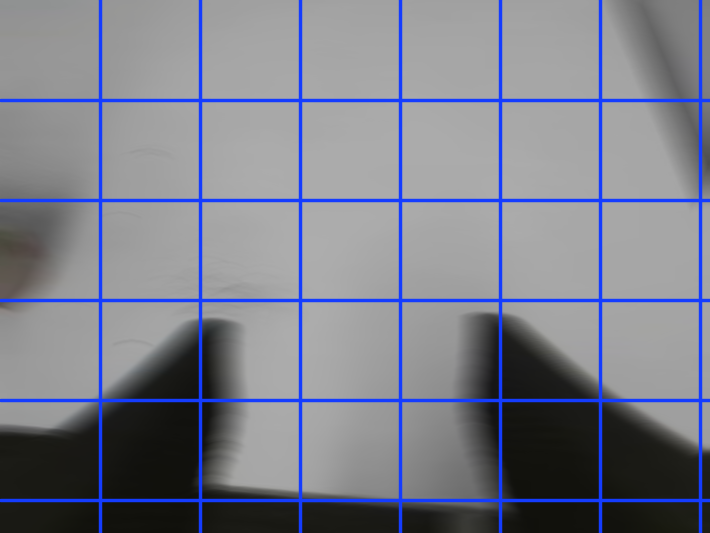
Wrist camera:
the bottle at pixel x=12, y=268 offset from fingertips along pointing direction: 25 centimeters
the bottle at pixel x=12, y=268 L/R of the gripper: left
